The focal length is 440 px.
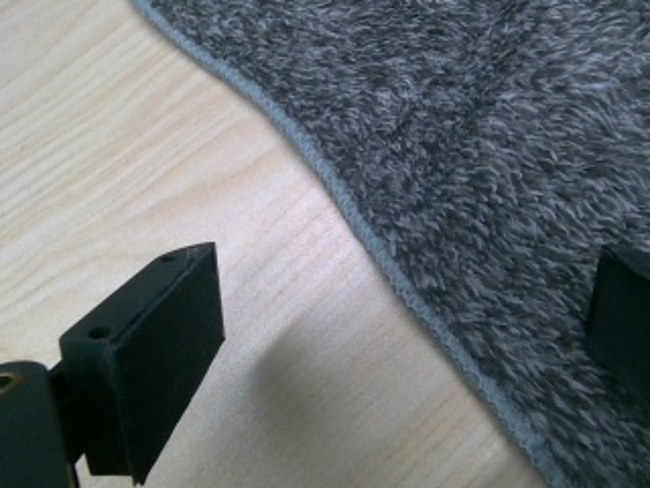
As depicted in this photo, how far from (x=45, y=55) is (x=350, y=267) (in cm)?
16.0

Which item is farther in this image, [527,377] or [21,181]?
[21,181]

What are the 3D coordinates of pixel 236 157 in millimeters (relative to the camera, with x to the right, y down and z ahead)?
(-28, -27, 143)

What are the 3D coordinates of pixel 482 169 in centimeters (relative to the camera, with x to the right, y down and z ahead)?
(3.7, -1.8, 10.1)

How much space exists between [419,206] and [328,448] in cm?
6.5

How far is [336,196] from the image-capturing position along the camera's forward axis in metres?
0.128

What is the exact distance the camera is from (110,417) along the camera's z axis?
67 millimetres

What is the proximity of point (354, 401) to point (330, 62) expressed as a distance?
0.108m

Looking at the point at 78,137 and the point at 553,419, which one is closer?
the point at 553,419

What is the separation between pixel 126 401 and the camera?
0.221 feet

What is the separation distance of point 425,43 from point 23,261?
14.4cm

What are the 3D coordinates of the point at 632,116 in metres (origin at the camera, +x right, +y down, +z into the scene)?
(0.074, -0.031, 0.099)

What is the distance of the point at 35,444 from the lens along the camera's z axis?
0.178 ft

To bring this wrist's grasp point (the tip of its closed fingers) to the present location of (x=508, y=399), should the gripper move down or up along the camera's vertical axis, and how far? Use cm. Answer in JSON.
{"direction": "down", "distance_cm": 2.7}

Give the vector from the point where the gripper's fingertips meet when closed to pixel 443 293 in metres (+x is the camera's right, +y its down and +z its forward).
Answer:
(0.009, 0.005, -0.005)

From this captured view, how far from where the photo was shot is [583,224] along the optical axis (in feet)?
0.296

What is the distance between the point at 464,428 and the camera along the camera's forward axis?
0.313 ft

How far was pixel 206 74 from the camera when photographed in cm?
16.2

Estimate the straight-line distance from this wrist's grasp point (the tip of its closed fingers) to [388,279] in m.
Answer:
0.004

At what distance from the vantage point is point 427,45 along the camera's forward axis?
140 millimetres

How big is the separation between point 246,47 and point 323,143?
2.12 inches

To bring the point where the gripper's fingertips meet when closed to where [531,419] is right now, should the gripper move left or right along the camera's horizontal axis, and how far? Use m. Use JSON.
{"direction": "right", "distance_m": 0.025}

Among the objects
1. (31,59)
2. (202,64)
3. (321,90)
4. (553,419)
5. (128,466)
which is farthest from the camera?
(31,59)

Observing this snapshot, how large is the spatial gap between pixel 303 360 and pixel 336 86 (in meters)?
0.087

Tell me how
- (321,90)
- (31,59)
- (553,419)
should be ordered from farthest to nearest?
(31,59) > (321,90) > (553,419)

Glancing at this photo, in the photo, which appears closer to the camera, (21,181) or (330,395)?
(330,395)

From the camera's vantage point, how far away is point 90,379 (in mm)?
66
